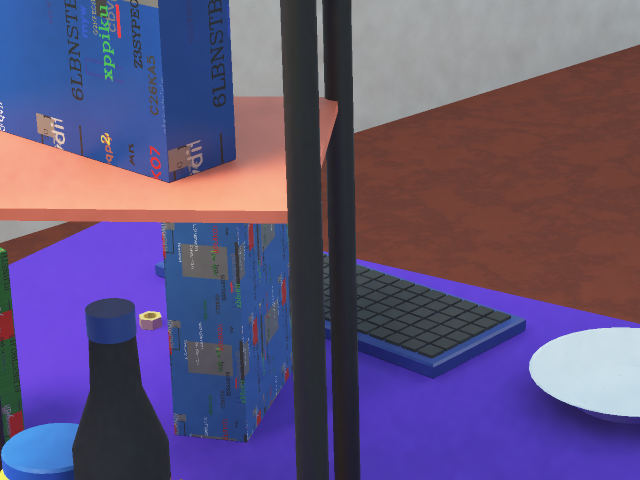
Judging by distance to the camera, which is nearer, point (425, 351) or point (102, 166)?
point (102, 166)

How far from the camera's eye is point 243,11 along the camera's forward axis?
455.9 cm

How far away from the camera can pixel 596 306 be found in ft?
12.37

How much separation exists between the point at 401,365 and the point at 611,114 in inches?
145.28

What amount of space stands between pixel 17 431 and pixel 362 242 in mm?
2839

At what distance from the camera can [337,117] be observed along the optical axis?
3.719ft

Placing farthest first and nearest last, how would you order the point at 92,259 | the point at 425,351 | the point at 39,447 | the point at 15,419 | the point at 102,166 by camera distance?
the point at 92,259 > the point at 425,351 > the point at 15,419 > the point at 39,447 > the point at 102,166

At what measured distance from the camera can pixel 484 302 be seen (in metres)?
1.62

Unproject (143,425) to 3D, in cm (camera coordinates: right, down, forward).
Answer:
(-10.8, 11.3, 104.7)

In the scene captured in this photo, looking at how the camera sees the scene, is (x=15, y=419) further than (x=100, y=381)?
Yes

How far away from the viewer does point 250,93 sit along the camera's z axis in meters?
4.65

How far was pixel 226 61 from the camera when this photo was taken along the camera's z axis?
997 mm

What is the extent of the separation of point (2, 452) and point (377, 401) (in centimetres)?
39.9

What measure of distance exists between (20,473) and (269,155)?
27.1 centimetres

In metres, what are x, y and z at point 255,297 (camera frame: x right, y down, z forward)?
(-0.051, 0.046, 1.364)

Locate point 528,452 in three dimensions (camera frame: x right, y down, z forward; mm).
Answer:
(163, 167, 1345)

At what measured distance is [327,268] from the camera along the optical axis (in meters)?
1.66

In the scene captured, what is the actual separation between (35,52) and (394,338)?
56.5 cm

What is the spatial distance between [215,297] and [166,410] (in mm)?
145

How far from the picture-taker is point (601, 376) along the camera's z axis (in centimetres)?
145.8

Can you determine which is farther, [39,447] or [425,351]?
[425,351]

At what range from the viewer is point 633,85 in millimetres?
5334

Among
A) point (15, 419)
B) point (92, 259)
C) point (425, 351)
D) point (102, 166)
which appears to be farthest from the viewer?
point (92, 259)
